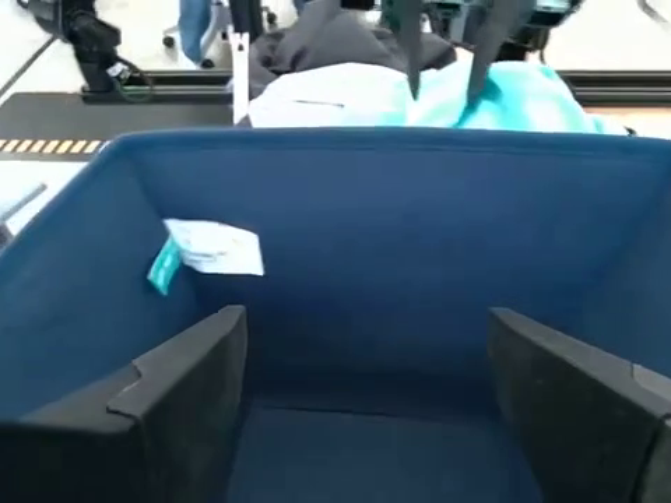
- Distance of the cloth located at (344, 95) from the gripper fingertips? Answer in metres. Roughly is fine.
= 0.41
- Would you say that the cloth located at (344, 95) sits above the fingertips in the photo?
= yes
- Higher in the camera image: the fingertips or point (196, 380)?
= the fingertips
